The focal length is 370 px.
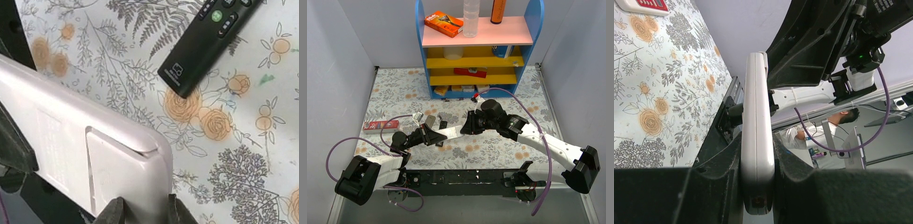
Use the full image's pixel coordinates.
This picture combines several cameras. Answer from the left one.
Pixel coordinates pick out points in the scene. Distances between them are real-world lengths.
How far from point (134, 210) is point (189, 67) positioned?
205 millimetres

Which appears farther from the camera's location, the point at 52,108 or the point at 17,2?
the point at 17,2

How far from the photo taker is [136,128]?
13.6 centimetres

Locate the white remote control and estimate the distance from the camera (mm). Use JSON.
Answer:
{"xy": [84, 147], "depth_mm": 150}

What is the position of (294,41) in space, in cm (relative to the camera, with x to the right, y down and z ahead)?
(11.0, -5.3, 28.9)

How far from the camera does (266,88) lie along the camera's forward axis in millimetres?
301

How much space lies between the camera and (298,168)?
0.284 m

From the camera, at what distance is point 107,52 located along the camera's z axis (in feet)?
1.324

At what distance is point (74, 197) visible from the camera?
6.78 inches

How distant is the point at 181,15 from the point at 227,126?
4.34 inches

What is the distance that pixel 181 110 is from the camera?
0.348 m

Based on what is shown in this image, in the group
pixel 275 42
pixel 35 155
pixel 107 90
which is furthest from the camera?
pixel 107 90

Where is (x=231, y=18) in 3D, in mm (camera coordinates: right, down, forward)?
(65, -73, 305)

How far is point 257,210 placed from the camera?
11.92 inches

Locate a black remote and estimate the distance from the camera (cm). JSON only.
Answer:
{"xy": [235, 6], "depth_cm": 30.5}

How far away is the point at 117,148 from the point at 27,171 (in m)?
0.075

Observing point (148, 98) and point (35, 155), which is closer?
point (35, 155)

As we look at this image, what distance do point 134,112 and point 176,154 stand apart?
0.215ft

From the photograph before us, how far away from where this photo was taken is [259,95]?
30.4 cm
